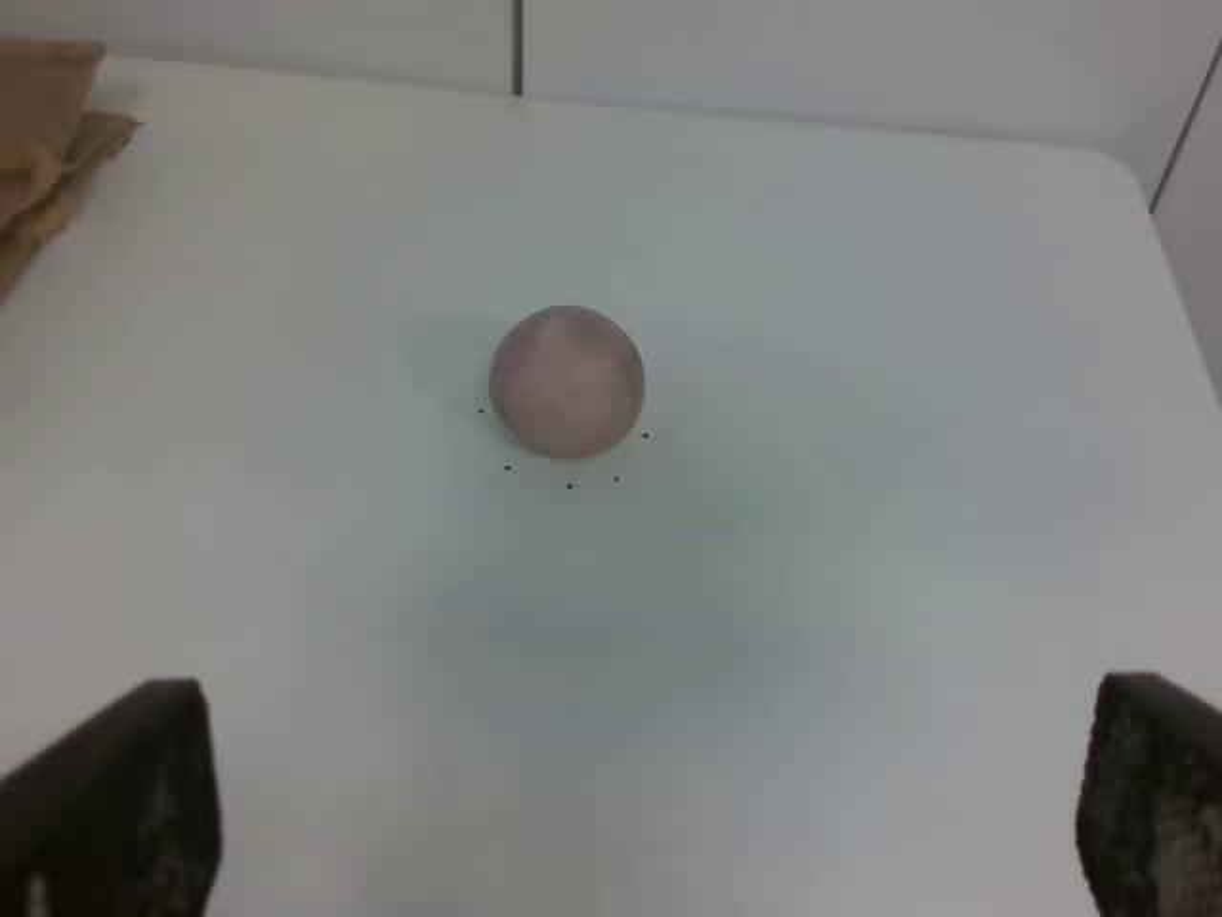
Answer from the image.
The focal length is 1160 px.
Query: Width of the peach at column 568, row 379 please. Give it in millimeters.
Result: 66
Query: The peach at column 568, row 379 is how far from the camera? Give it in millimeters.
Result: 475
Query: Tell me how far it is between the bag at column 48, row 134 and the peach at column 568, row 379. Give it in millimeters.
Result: 339
